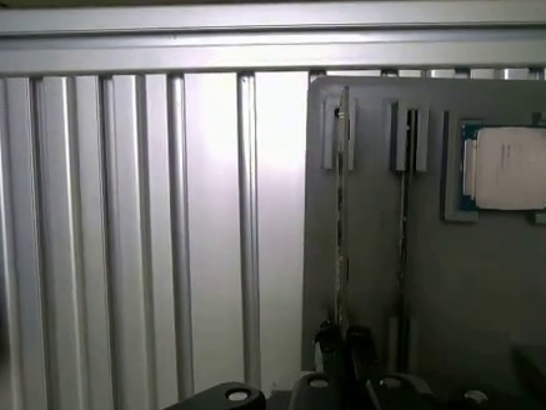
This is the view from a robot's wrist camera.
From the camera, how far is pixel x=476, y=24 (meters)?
~0.259 meters.
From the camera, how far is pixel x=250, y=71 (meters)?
~0.272 meters.
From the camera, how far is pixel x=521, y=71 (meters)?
~0.258 meters.
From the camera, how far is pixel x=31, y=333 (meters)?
~0.294 meters.
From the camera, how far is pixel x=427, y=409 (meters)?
~0.095 meters.
